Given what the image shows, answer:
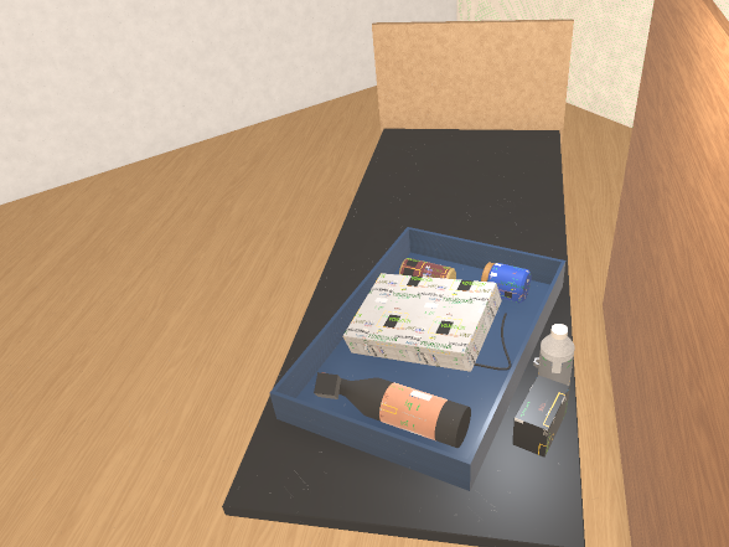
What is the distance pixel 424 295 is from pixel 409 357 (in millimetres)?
141

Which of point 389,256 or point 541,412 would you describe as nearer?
point 541,412

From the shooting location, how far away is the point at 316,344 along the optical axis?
4.304 feet

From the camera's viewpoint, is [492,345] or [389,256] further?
[389,256]

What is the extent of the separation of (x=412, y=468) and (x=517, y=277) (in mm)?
505

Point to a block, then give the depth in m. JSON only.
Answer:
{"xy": [327, 386], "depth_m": 1.201}

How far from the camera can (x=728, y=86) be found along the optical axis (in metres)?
1.14

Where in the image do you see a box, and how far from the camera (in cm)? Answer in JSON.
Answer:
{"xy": [541, 416], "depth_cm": 109.7}

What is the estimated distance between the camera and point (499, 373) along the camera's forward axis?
50.45 inches

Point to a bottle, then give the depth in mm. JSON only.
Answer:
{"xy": [409, 409], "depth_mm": 1144}

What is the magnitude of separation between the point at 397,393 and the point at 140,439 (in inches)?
55.17

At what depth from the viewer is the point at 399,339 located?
1.27 metres

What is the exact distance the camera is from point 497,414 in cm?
114.3

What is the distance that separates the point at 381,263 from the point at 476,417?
45.6 centimetres

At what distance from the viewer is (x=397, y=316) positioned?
1325 millimetres

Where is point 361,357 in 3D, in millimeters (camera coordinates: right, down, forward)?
(-6, 179, 1359)

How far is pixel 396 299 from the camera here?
136.6cm

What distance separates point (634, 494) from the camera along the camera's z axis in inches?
68.77

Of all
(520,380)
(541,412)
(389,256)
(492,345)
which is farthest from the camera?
(389,256)

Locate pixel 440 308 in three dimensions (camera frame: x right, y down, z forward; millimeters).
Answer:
(156, 71, 1299)
